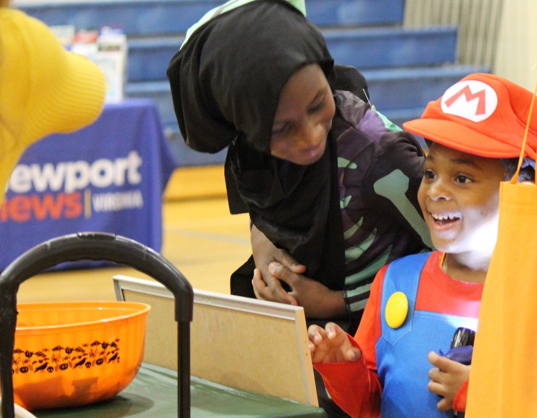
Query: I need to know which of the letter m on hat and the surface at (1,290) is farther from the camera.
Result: The letter m on hat
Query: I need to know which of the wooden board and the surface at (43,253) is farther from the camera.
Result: The wooden board
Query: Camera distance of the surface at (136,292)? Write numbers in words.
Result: Six feet
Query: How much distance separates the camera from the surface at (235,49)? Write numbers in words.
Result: Five feet
